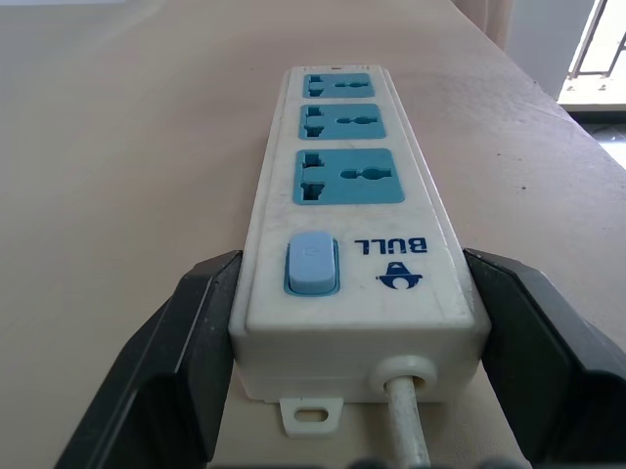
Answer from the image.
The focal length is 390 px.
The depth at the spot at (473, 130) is twenty-two centimetres.
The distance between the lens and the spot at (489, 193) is seventeen centimetres.
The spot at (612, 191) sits seventeen centimetres from the camera.
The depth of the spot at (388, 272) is nine centimetres.
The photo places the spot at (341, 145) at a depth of fourteen centimetres.
